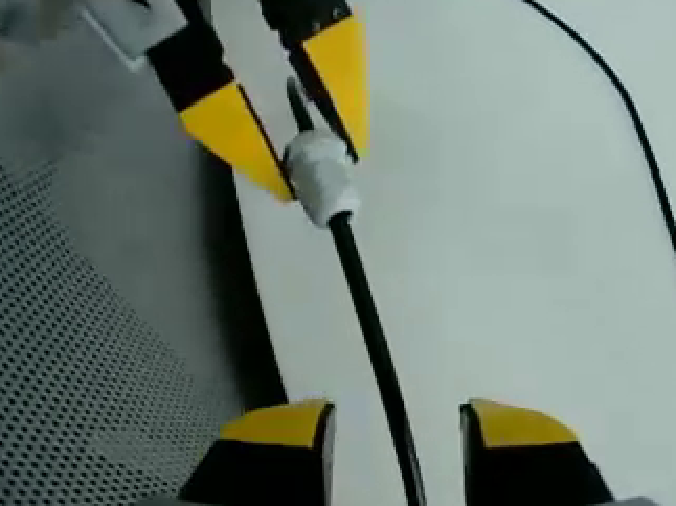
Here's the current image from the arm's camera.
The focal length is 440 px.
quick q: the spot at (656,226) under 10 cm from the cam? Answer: no
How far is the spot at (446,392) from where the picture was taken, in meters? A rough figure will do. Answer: 0.24 m
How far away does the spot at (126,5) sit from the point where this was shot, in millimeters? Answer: 104 mm
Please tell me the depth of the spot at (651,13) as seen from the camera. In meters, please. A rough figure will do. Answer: 0.44 m
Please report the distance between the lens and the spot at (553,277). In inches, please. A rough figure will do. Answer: 11 in
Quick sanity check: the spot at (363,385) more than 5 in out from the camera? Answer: yes
